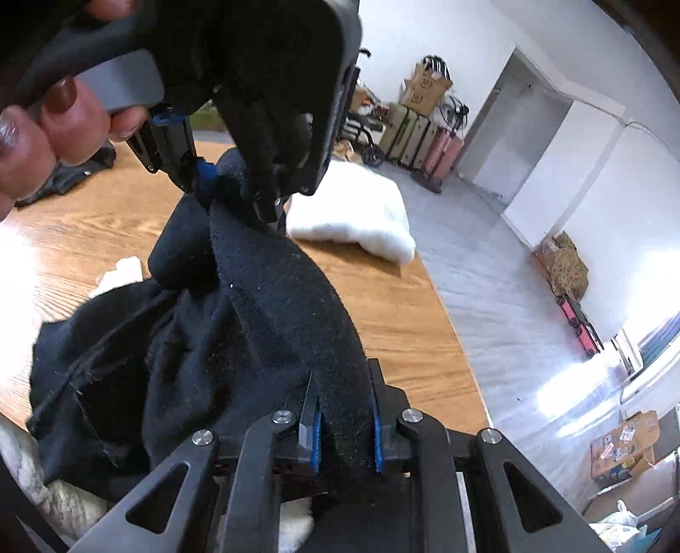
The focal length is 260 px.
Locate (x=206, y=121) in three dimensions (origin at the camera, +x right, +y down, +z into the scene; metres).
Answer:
(-1.067, -1.377, 1.504)

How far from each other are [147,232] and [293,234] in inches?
7.87

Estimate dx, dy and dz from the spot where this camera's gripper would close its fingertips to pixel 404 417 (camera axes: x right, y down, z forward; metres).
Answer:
(0.018, 0.000, -0.056)

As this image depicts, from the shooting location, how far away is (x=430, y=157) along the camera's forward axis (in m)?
2.360

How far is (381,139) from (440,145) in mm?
709

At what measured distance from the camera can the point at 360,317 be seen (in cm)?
28.3

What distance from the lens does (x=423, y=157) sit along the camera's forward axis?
234.0cm

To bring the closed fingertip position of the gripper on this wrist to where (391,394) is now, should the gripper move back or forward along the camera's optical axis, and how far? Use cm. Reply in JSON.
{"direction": "back", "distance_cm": 4.0}

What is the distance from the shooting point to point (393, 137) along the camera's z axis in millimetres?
2038

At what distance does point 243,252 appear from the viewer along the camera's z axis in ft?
0.326

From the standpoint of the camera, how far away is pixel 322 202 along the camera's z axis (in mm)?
354

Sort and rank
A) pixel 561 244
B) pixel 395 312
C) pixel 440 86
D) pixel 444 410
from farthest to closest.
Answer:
pixel 561 244 > pixel 440 86 > pixel 395 312 > pixel 444 410

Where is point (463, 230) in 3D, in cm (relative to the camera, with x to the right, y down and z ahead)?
(93.4, -51.2, 181.4)

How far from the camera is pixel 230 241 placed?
10.2cm

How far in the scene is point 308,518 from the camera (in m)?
0.145

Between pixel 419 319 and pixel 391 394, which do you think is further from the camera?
pixel 419 319

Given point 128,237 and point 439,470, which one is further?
point 128,237

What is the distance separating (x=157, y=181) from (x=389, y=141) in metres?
2.241

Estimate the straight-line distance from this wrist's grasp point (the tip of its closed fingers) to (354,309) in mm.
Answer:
162

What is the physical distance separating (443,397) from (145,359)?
11.17 inches

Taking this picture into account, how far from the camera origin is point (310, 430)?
7.2 centimetres

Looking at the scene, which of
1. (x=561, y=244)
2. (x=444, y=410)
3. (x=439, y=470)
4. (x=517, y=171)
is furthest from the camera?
(x=517, y=171)

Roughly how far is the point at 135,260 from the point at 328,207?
26.2 cm

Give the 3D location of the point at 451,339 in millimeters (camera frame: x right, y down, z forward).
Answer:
(137, 53, 305)

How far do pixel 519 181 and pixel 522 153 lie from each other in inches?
19.00

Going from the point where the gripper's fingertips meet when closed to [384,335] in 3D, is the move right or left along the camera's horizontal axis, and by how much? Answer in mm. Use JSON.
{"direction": "right", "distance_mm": 45}

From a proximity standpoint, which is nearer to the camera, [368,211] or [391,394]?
[391,394]
